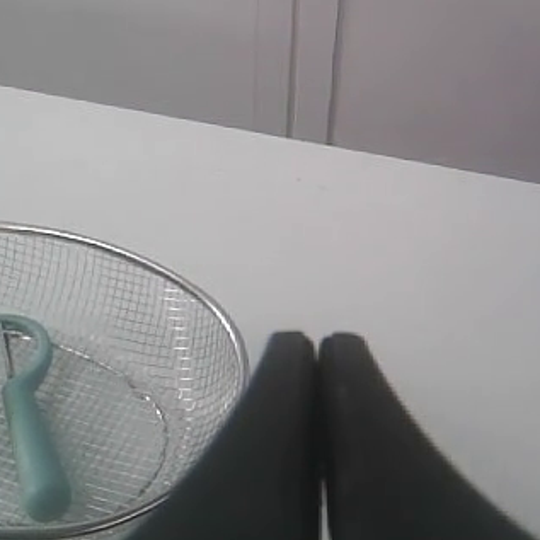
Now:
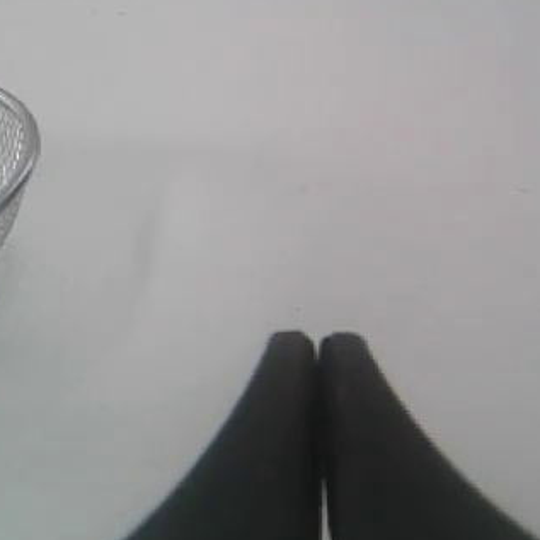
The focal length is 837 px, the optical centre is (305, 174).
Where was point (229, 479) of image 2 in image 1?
on the gripper
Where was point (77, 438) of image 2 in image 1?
out of view
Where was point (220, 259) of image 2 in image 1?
hidden
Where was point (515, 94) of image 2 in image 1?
out of view
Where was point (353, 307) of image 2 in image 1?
out of view
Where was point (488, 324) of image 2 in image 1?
out of view
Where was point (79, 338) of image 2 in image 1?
out of view
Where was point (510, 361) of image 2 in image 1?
out of view
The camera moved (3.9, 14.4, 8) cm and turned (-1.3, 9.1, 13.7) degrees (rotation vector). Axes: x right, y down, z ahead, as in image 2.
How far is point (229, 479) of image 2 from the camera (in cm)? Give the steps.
Same point in image 1: it moves with the camera, so can't triangulate
Estimated depth ≈ 7.9 cm
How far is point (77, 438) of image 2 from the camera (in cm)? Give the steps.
Same point in image 1: out of view, so can't triangulate
Estimated depth ≈ 31.4 cm
